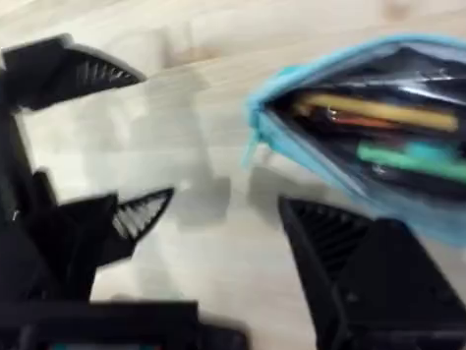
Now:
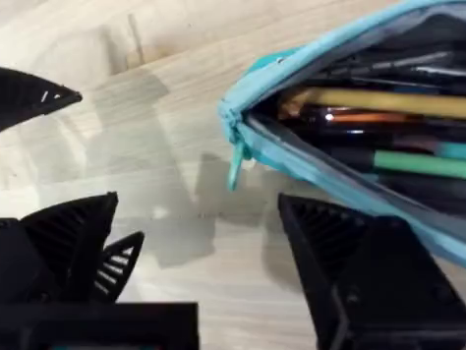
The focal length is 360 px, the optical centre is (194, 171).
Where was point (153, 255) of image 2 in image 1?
[175, 221]
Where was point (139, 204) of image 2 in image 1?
[169, 177]
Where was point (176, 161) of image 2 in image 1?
[205, 144]
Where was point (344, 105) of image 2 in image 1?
[344, 110]
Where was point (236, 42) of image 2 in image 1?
[269, 54]
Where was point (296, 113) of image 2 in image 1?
[306, 113]
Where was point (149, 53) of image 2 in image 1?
[198, 54]
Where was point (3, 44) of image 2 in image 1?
[76, 32]
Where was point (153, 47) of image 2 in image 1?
[202, 50]
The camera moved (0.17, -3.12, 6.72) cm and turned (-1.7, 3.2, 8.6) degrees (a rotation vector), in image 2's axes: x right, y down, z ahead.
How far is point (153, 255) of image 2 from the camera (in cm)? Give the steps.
Same point in image 1: (175, 221)
Lens distortion: small
With the camera's turn undone = (175, 221) rotated by (1.7, -3.2, -8.6) degrees = (162, 214)
Parallax in y = 214 - 255 = -41 px
Pixels from centre = 214 - 171 = 43 px
Depth = (focal length × move down - pixels from centre × move ahead) / parallax = (360 × (-3.12) - 43 × 6.72) / (-41) = (-1123.2 - 288.96) / (-41) = -1412.16 / (-41) = 34.4 cm
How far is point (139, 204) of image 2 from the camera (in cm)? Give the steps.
Same point in image 1: (169, 177)
Lens distortion: small
With the camera's turn undone = (169, 177) rotated by (1.7, -3.2, -8.6) degrees = (149, 172)
Parallax in y = 172 - 204 = -32 px
Pixels from centre = 172 - 171 = 1 px
Depth = (focal length × move down - pixels from centre × move ahead) / parallax = (360 × (-3.12) - 1 × 6.72) / (-32) = (-1123.2 - 6.72) / (-32) = -1129.92 / (-32) = 35.3 cm
